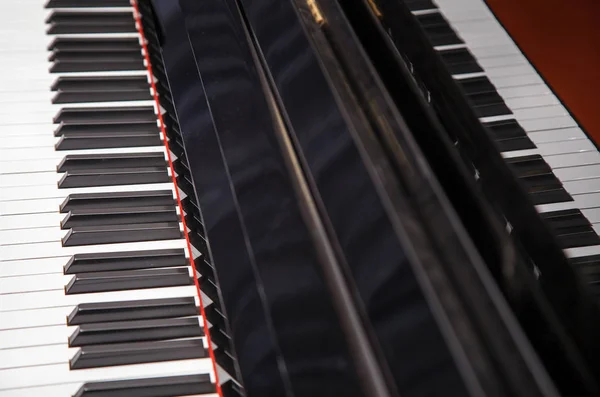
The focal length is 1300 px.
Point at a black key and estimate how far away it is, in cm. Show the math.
Location: (137, 353)
Edges: (69, 361), (203, 347)
Span in the image = √((203 - 69)² + (361 - 347)²) = 135 px
True span ≈ 9.1 cm
Depth = focal length · true span / span in the image = 1300 · 9.1 / 135 = 87.6 cm
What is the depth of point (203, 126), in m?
0.886
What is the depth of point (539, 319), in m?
0.735
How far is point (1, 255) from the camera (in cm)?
93.0
